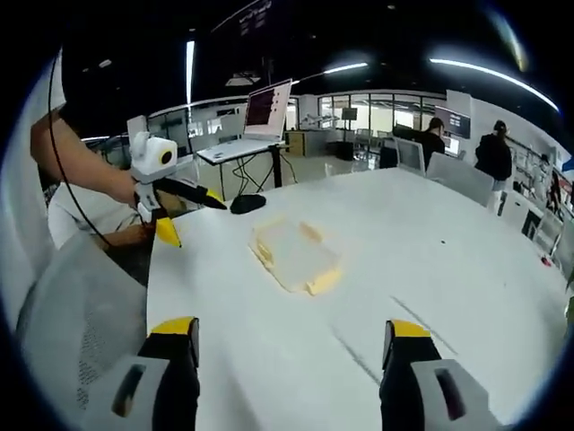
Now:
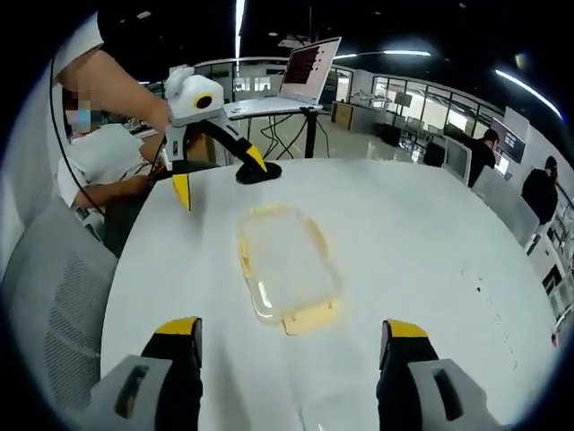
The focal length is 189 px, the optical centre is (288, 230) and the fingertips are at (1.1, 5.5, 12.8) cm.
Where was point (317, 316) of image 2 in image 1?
[329, 278]
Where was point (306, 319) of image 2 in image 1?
[321, 282]
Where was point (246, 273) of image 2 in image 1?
[269, 265]
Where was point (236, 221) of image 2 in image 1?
[244, 239]
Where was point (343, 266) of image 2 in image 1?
[335, 247]
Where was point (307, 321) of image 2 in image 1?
[322, 283]
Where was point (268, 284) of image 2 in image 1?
[286, 268]
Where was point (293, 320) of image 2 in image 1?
[313, 284]
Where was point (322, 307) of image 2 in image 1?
[330, 272]
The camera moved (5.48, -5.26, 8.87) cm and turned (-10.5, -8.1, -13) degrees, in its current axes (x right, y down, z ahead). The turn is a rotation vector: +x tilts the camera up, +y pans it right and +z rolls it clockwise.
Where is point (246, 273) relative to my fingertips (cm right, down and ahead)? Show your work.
Same point in image 1: (269, 265)
Lens distortion: small
With the camera's turn undone = (269, 265) rotated by (10.5, 8.1, 13) degrees = (292, 228)
Shift in x = 292 − 246 = 46 px
Pixels from centre = 292 − 288 = 4 px
Depth = (focal length × move right − pixels from centre × move ahead) ÷ shift = (189 × 5.48 − 4 × 8.87) ÷ 46 = (1035.72 − 35.48) ÷ 46 = 1000.24 ÷ 46 = 21.7 cm
Right of the camera ≈ -5.0 cm
Down from the camera ≈ 5.1 cm
From the fingertips = (right, down, depth) − fingertips = (-5.0, 5.1, 21.7) − (1.1, 5.5, 12.8) = (-6.1, -0.4, 8.9) cm
Between the fingers? no
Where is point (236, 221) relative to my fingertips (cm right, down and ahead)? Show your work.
Same point in image 1: (244, 239)
Lens distortion: small
With the camera's turn undone = (244, 239) rotated by (10.5, 8.1, 13) degrees = (274, 198)
Shift in x = 274 − 236 = 38 px
Pixels from centre = 274 − 288 = -14 px
Depth = (focal length × move right − pixels from centre × move ahead) ÷ shift = (189 × 5.48 − (-14) × 8.87) ÷ 38 = (1035.72 − (-124.18)) ÷ 38 = 1159.9 ÷ 38 = 30.5 cm
Right of the camera ≈ -8.6 cm
Down from the camera ≈ -1.5 cm
From the fingertips = (right, down, depth) − fingertips = (-8.6, -1.5, 30.5) − (1.1, 5.5, 12.8) = (-9.7, -7.0, 17.7) cm
Between the fingers? no
